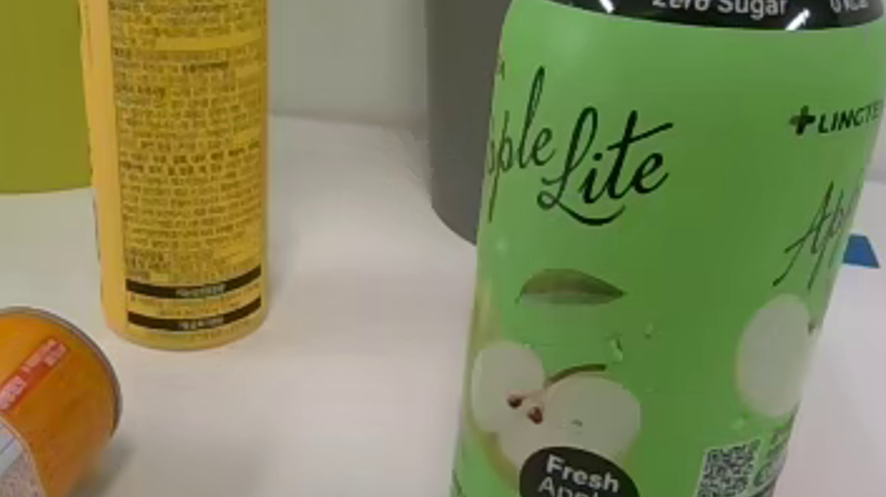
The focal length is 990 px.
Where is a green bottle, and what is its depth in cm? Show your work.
Location: (656, 294)
Edge pixels: (482, 205), (841, 245)
Apparent size = sqrt((841 - 482)^2 + (245 - 205)^2) = 361 px
Physical size ≈ 5.8 cm
Depth = focal length * physical size / apparent size = 990 * 5.8 / 361 = 15.9 cm
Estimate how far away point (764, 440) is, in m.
0.17
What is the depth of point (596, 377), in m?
0.16
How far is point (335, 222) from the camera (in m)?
0.47
